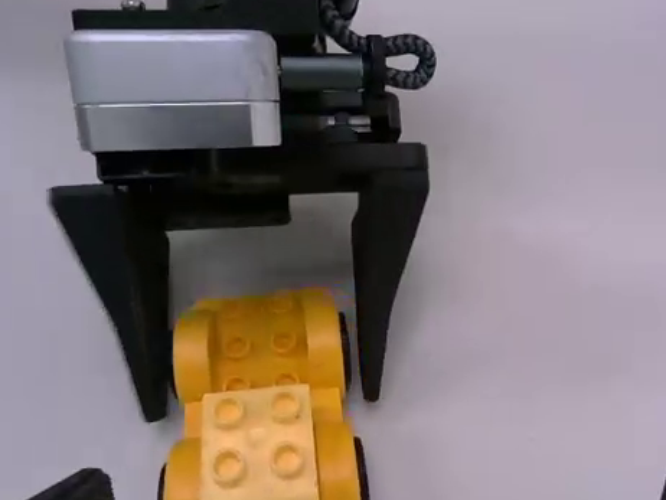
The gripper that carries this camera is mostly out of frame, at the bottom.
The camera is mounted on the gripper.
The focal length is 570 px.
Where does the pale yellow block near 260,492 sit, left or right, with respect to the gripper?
Left, judging by the image.

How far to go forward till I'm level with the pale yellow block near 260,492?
Around 5 centimetres forward.

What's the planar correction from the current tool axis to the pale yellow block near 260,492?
You'd move 3 centimetres left and 4 centimetres down.

